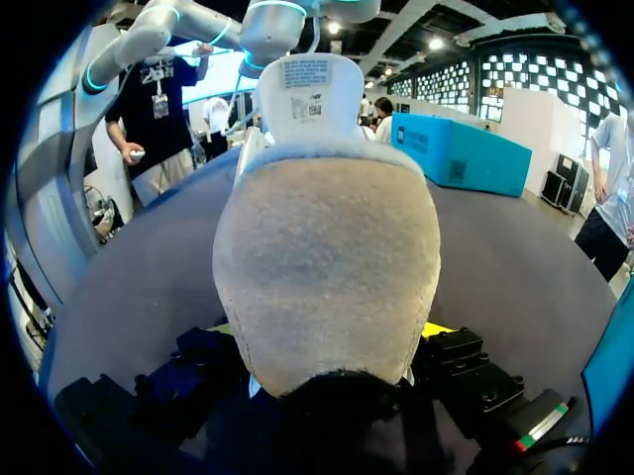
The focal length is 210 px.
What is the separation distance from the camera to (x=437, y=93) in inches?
176.89

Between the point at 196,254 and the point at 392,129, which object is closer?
the point at 196,254

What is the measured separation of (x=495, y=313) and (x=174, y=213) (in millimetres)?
458

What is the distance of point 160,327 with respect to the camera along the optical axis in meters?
0.119

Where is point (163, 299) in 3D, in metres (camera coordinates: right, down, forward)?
(-0.155, 0.052, 0.143)

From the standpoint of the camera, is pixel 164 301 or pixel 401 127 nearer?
pixel 164 301

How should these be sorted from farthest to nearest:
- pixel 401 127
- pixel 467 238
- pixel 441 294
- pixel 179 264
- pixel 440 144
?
pixel 401 127 → pixel 440 144 → pixel 467 238 → pixel 179 264 → pixel 441 294

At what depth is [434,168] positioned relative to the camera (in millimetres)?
380

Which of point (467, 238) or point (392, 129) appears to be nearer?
point (467, 238)

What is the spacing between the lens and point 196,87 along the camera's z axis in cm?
116.7

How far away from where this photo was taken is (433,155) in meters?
0.377

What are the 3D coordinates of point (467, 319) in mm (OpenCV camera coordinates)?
(108, 60, 133)

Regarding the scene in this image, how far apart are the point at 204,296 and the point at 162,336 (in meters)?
0.054

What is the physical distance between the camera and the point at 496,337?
0.113 metres

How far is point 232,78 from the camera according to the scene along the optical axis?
1.216 meters

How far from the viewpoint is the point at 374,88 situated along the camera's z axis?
514.9 centimetres

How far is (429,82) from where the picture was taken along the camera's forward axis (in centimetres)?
445.4

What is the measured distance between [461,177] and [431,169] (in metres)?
0.068

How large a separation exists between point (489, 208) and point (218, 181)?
0.564 m

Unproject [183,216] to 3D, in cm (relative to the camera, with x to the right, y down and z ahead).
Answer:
(-23.8, -4.4, 27.4)

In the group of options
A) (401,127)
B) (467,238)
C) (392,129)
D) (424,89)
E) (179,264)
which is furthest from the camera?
(424,89)

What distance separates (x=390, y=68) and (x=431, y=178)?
22.800 ft

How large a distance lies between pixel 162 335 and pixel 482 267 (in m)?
0.308
